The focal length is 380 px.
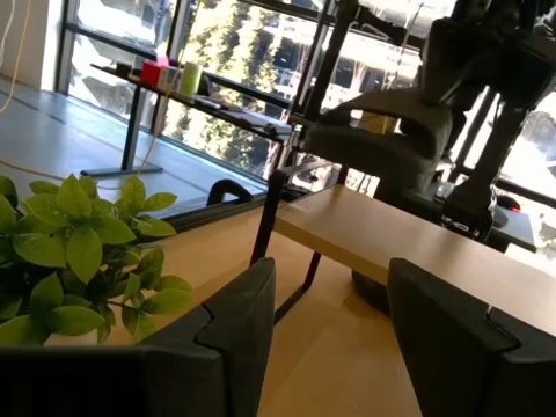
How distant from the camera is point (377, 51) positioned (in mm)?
2706

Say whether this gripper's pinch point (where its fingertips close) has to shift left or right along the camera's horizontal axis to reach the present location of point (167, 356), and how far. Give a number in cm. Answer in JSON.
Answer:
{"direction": "left", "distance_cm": 2.6}

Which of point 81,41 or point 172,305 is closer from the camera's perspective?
point 172,305

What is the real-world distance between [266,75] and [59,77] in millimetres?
2663

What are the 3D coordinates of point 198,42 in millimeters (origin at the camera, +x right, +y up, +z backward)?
(-736, 1550, -3534)

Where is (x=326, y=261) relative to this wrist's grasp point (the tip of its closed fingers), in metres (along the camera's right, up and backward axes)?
(0.060, -0.061, -0.468)

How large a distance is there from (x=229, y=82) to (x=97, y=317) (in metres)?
3.464

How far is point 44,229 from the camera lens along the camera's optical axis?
0.186 m

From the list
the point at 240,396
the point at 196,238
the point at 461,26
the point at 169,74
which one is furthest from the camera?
the point at 169,74

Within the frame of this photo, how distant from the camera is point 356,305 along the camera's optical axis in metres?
0.481

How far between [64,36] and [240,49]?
2.252 meters

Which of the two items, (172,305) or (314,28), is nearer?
(172,305)

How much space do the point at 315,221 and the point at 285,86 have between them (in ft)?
10.402

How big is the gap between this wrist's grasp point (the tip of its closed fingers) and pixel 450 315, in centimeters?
4.3

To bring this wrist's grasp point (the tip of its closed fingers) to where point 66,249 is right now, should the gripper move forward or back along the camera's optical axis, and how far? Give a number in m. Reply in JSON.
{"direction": "forward", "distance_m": 0.077}

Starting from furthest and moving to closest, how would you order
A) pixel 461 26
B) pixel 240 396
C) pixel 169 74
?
pixel 169 74 > pixel 461 26 > pixel 240 396

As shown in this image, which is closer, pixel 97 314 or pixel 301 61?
pixel 97 314

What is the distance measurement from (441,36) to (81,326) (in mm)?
324

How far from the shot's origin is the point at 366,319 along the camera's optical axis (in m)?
0.458

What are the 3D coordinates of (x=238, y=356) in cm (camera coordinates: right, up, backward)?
(-0.7, -2.5, -6.2)

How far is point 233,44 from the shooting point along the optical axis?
341.2 centimetres

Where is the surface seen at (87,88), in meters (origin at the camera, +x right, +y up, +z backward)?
(-2.139, 1.348, -4.305)

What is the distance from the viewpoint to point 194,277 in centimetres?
42.7

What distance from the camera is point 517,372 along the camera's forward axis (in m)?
0.052

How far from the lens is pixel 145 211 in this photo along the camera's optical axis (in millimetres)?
251

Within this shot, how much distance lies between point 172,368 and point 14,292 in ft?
0.662

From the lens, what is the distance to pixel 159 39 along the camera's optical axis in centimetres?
373.7
